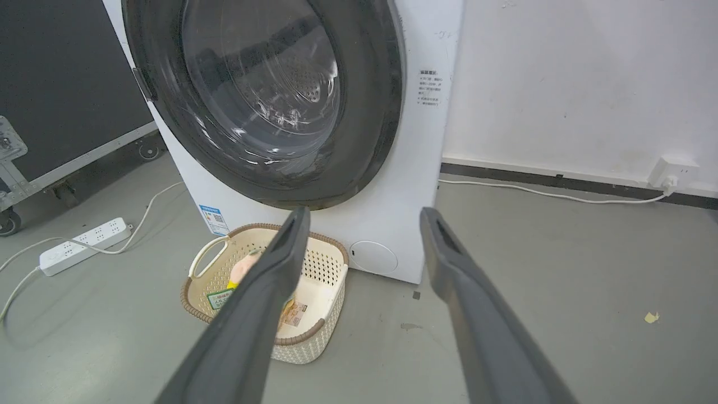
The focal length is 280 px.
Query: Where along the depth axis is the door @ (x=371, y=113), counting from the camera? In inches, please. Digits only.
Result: 14.8
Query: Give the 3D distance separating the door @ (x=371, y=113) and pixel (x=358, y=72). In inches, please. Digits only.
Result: 2.1
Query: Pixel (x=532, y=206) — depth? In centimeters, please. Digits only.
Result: 88.8
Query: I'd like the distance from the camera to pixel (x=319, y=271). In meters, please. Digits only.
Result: 0.666
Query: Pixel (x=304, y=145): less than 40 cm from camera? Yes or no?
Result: no
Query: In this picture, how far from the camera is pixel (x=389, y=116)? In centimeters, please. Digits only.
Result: 36.6
